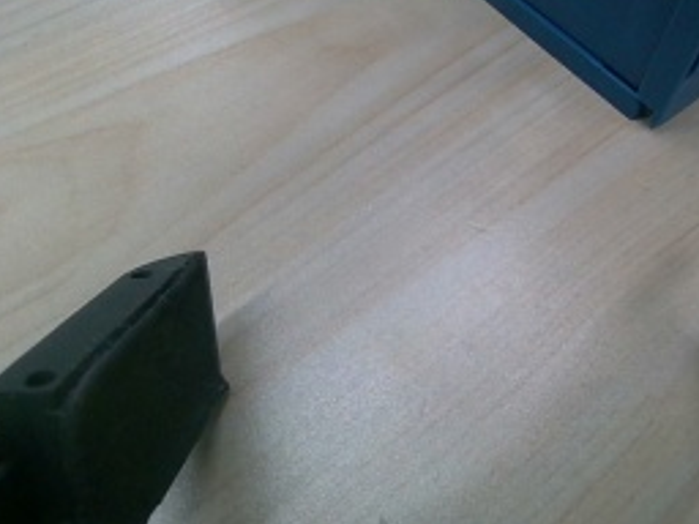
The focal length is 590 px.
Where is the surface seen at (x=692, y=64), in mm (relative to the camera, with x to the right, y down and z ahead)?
(62, -36, 100)

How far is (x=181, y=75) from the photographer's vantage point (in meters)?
0.136

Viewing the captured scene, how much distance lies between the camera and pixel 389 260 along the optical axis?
110 millimetres

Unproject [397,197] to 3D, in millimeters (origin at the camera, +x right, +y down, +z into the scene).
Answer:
(10, -13, 116)

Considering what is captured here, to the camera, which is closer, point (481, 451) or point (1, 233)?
point (481, 451)

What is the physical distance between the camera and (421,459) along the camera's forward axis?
0.094 m

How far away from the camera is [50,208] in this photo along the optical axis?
0.401 ft

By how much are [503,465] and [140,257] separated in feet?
0.247

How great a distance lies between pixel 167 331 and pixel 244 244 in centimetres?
3.8

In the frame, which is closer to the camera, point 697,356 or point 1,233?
point 697,356

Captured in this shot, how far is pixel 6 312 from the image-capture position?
11.3cm

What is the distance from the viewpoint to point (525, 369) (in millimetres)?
99

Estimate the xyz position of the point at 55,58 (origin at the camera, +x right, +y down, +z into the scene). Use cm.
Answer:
(-6.7, -4.7, 14.1)

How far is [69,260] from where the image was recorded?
0.117 meters

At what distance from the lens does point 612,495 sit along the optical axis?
89mm

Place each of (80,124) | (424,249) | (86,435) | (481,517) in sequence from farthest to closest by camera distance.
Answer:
(80,124) → (424,249) → (481,517) → (86,435)

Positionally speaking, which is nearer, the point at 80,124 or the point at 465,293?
the point at 465,293

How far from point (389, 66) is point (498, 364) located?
0.233 feet

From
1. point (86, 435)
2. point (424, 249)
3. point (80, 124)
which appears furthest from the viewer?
point (80, 124)

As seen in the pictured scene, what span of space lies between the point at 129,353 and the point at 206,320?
18 millimetres

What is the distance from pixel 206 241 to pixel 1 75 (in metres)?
0.068

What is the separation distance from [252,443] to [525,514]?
4.4cm

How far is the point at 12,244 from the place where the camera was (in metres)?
0.119
